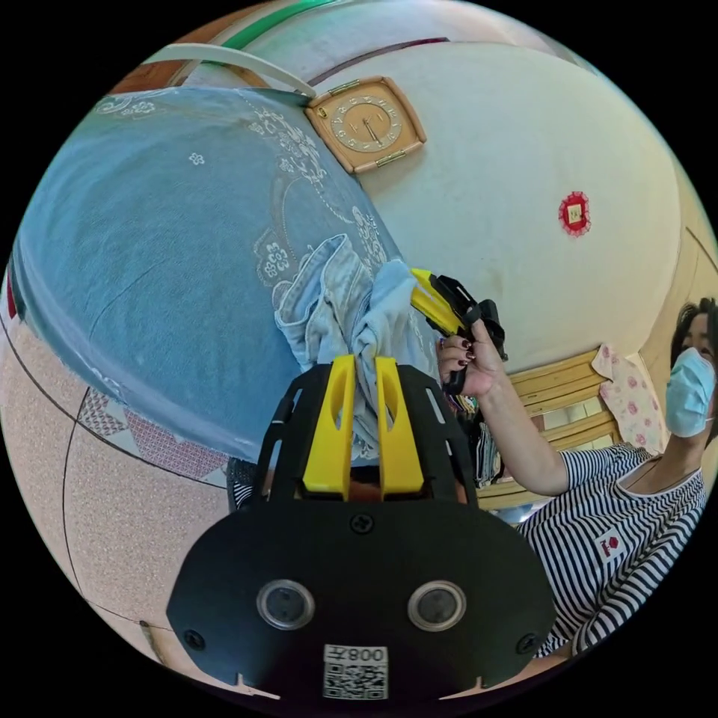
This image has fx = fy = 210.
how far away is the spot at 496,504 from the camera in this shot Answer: ~161.8 cm.
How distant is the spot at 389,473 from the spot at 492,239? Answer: ~153.8 cm.
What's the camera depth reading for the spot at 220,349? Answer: ~19.1 cm.
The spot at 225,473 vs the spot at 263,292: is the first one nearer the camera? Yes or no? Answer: No.
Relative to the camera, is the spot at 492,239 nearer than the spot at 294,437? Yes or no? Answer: No.
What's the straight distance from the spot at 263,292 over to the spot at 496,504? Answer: ~253.9 cm.
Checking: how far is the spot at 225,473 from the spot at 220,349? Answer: ~81.8 cm.
